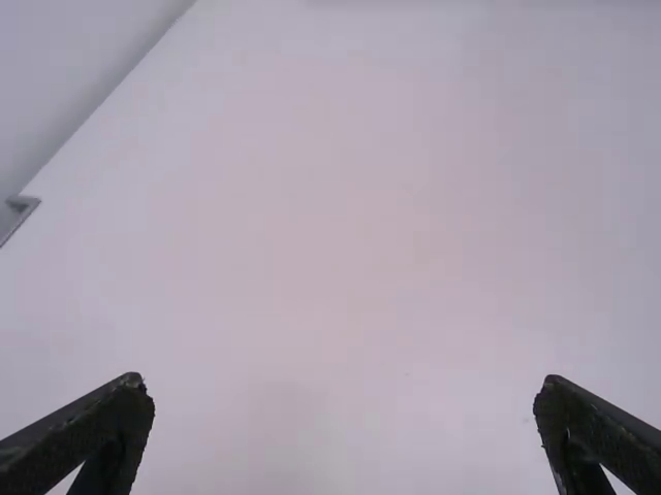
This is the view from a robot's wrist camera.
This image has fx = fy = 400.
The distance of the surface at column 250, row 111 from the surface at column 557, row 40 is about 263 millimeters.
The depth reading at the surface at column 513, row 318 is 204 millimeters.
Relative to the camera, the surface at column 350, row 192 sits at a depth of 272 millimeters.
